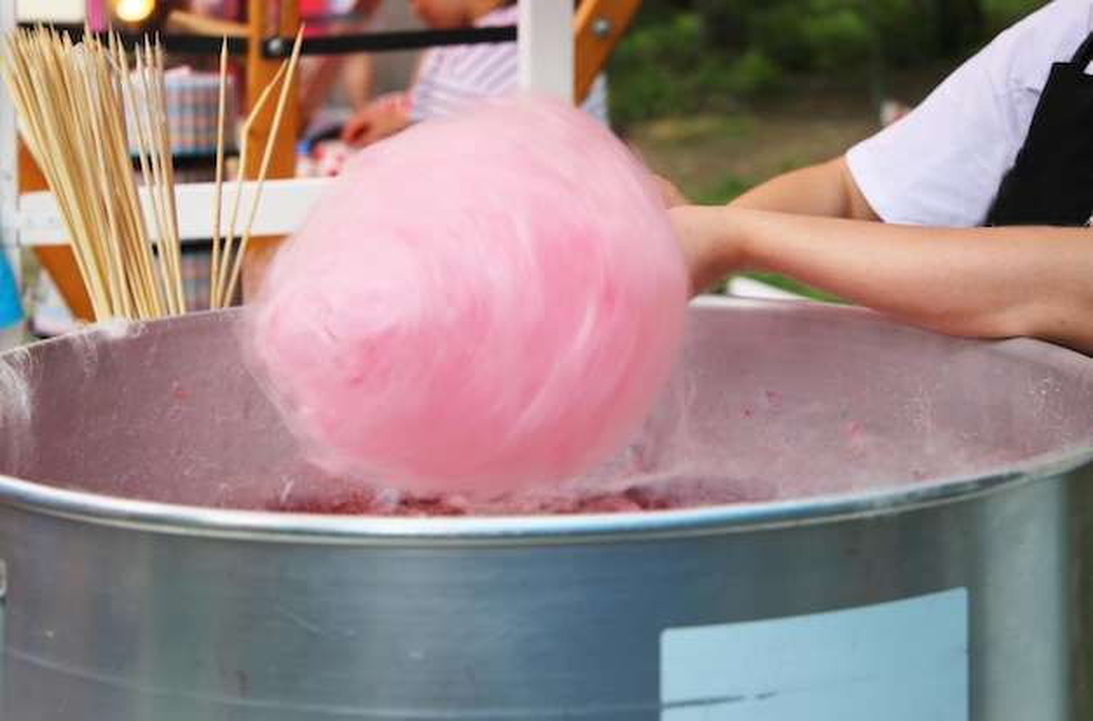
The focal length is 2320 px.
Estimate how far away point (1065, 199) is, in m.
1.639
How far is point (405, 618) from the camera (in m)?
1.155
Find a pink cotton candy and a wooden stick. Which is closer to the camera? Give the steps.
Pink cotton candy: pixel (474, 304), depth ~ 123.2 cm
Wooden stick: pixel (264, 161), depth ~ 174.8 cm
Comparison: 123.2 < 174.8
Closer: pink cotton candy
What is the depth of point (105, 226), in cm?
169.5
